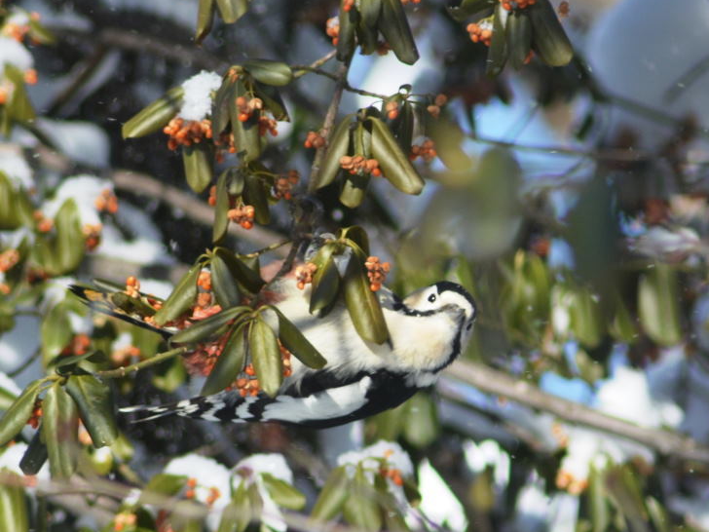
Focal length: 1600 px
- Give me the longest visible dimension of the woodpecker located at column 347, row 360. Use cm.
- 22.2 centimeters
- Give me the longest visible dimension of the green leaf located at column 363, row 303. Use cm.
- 5.1 centimeters
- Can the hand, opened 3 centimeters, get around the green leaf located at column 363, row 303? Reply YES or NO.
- YES
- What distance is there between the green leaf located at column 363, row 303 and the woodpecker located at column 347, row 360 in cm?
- 12.0 centimeters
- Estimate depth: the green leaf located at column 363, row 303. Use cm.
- 87.7 centimeters
